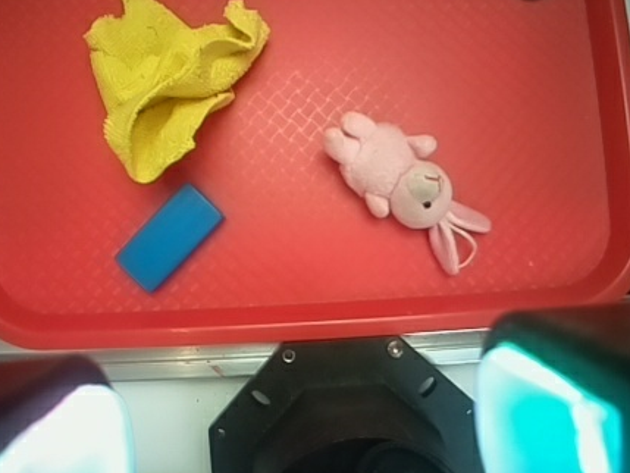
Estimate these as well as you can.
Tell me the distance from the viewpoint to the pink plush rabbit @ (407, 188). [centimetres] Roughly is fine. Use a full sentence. The distance from the camera to the pink plush rabbit @ (407, 188) is 27 cm.
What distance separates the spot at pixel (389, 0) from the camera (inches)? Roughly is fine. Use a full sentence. From the viewpoint of this photo, the spot at pixel (389, 0) is 12 in away.
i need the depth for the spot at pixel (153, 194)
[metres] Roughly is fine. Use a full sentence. The distance between the lens and the spot at pixel (153, 194) is 0.29 m.
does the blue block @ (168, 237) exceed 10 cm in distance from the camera yep
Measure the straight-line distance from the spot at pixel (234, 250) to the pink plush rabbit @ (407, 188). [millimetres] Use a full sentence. Measured point to point, the spot at pixel (234, 250) and the pink plush rabbit @ (407, 188) are 108 mm apart.
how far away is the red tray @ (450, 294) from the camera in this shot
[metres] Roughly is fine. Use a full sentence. The camera is separated from the red tray @ (450, 294) by 0.29 m.
